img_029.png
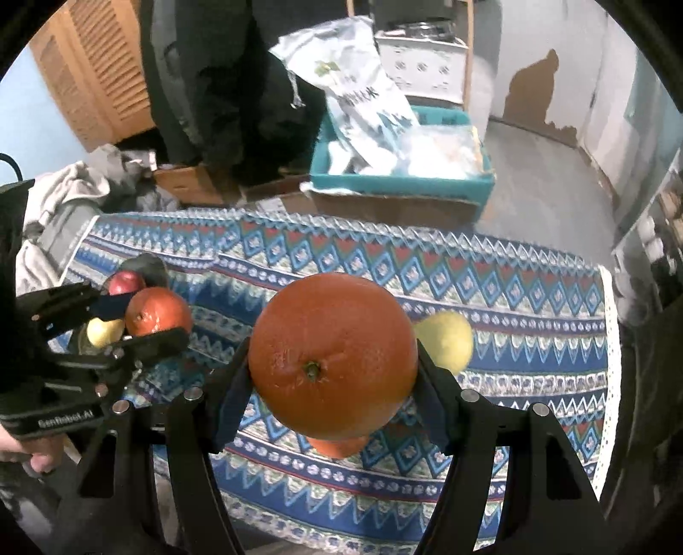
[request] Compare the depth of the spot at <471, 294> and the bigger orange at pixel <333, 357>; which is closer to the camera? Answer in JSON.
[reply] {"value": "bigger orange at pixel <333, 357>"}
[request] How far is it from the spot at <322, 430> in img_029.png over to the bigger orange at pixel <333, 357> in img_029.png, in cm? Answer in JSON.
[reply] {"value_cm": 2.8}
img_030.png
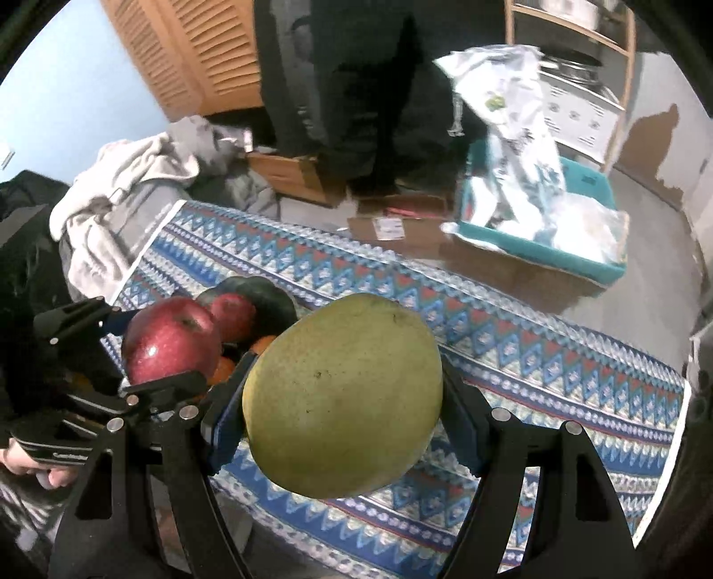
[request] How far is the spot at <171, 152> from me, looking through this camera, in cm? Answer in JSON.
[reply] {"value_cm": 56.5}
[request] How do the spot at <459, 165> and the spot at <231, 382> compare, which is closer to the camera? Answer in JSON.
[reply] {"value": "spot at <231, 382>"}
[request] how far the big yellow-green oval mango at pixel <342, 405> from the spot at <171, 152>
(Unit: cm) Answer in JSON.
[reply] {"value_cm": 78.5}
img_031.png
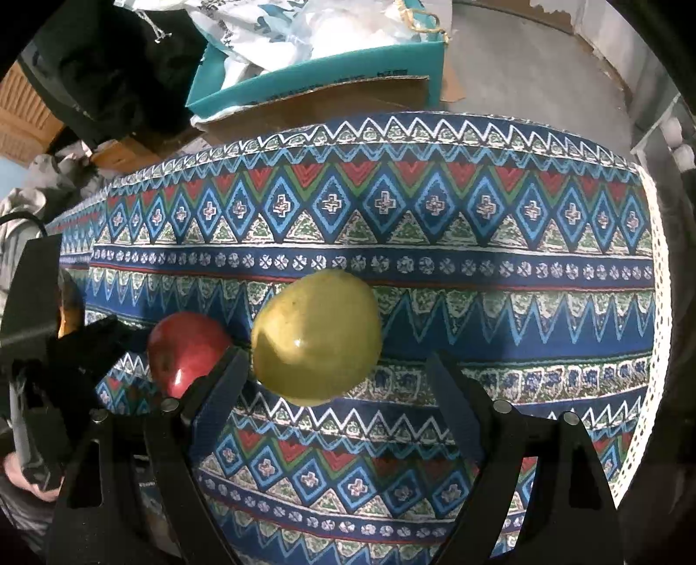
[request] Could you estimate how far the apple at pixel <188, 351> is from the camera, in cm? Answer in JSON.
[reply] {"value_cm": 14.8}
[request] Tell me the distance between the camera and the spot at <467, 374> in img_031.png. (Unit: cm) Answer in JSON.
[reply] {"value_cm": 15.5}
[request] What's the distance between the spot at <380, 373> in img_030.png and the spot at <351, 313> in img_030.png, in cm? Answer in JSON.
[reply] {"value_cm": 2.3}
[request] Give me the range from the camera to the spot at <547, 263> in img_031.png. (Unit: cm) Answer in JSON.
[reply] {"value_cm": 14.4}
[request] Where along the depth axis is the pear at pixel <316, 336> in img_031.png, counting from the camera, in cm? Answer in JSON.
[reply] {"value_cm": 12.2}
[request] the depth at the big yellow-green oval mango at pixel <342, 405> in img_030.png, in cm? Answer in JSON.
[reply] {"value_cm": 7.4}
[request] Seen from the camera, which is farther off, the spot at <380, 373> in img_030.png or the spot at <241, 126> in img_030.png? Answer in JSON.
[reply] {"value": "spot at <241, 126> in img_030.png"}
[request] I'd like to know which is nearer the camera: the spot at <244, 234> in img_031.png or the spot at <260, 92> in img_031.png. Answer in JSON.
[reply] {"value": "spot at <244, 234> in img_031.png"}
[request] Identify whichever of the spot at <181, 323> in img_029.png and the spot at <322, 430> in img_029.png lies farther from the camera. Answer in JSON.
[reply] {"value": "spot at <181, 323> in img_029.png"}
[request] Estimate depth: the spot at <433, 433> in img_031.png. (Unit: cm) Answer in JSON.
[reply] {"value_cm": 15.3}
